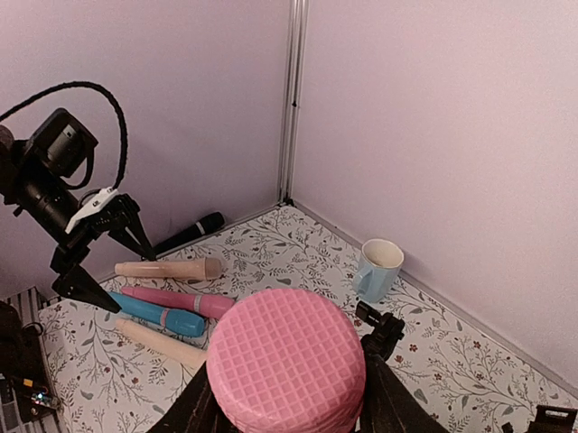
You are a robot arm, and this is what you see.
depth reading for the pink-headed mic at pixel (286, 359) (inches) = 2.6
depth reading for the point at (225, 303) (inches) = 20.3
depth reading for the point at (456, 299) (inches) = 23.5
depth reading for the point at (61, 93) (inches) = 16.2
depth reading for the point at (281, 114) (inches) = 31.1
depth reading for the point at (510, 256) (inches) = 18.8
